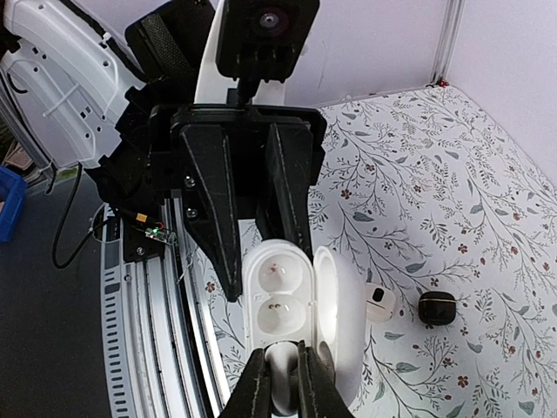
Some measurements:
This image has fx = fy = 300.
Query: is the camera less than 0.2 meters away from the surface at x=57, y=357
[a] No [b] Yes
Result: a
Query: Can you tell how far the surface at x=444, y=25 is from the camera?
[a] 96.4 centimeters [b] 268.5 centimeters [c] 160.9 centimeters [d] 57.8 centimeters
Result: d
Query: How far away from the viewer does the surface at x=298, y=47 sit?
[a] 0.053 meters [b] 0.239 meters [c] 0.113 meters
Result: c
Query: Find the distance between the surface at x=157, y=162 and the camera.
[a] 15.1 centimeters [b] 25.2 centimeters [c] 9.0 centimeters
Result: a
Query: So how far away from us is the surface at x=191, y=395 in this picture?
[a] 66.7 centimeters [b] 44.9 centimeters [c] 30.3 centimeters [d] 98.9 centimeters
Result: c
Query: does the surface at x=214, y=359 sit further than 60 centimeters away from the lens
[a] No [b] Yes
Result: a
